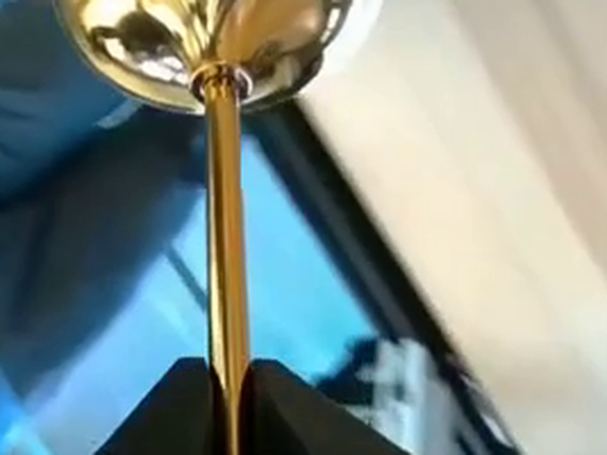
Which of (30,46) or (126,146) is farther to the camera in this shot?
(126,146)

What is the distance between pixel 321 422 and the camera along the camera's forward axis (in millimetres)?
84

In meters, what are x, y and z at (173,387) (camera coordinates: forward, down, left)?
(0.090, 0.020, 0.016)

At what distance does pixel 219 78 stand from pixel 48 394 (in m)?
0.672

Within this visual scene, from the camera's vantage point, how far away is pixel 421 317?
0.274 meters

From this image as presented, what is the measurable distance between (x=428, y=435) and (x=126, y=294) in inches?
23.54

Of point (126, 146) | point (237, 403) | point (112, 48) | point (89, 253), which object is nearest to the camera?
point (237, 403)

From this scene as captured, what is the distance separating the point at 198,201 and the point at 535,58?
29.69 inches

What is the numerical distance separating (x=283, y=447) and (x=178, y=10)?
7.0cm

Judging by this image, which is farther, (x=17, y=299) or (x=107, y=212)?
(x=107, y=212)

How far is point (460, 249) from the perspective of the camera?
0.252 meters

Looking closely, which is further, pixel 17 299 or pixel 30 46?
pixel 30 46

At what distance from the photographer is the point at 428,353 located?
0.905 ft

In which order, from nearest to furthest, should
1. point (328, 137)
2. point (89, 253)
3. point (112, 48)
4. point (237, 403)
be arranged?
point (237, 403), point (112, 48), point (328, 137), point (89, 253)

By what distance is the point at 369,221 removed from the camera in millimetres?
269

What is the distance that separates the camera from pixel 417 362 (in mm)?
275

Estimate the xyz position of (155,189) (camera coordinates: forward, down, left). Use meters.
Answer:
(0.867, -0.045, 0.177)

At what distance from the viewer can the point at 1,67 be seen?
0.758 m

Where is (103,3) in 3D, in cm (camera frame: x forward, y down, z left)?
(11.9, -3.7, 3.3)

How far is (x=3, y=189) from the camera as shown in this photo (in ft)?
2.476

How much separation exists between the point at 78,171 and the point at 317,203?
2.056 ft

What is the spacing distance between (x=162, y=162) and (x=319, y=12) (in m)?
0.791

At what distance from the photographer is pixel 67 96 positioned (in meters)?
0.811
